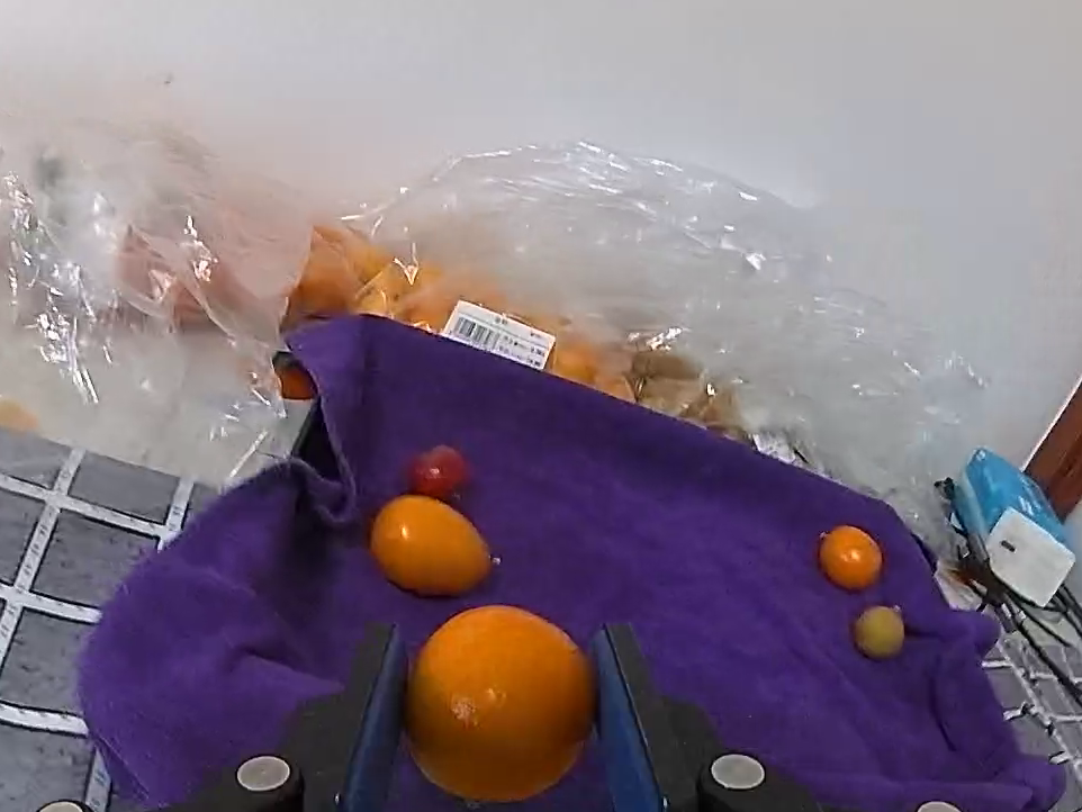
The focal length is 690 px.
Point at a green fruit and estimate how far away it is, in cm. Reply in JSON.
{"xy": [880, 631], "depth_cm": 29.1}
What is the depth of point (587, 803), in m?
0.173
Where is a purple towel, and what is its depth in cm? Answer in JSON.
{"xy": [611, 510], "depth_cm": 31.8}
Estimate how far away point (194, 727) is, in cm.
13.2
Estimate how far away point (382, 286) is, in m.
0.360
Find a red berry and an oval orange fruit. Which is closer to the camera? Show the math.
Red berry: at (436, 474), depth ≈ 26.6 cm
Oval orange fruit: at (430, 550), depth ≈ 22.0 cm
Compare the depths: 22.0 < 26.6
Closer: oval orange fruit
